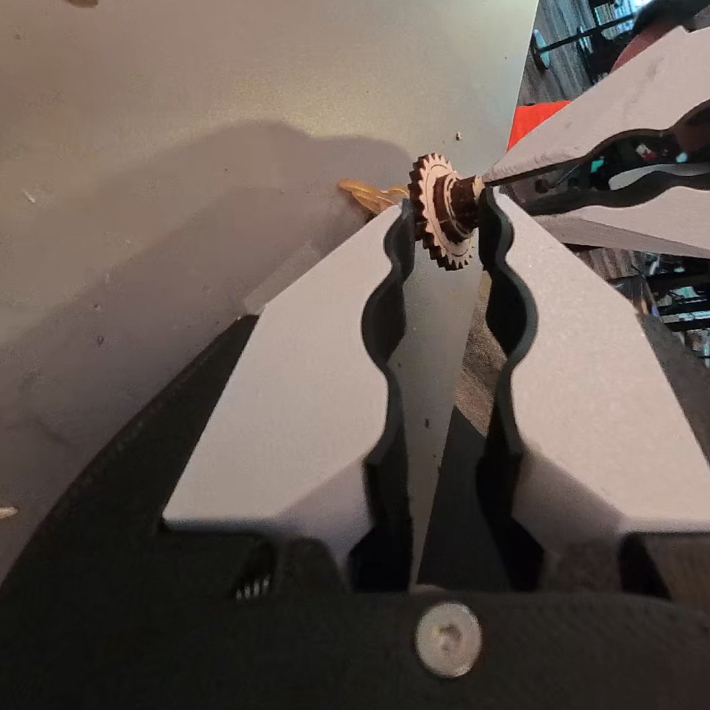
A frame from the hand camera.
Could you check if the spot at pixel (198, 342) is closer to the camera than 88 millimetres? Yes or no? No.
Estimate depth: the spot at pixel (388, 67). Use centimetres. Its depth is about 18.3 centimetres.
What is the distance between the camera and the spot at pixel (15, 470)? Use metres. The camera is 0.096 metres from the spot at pixel (15, 470).
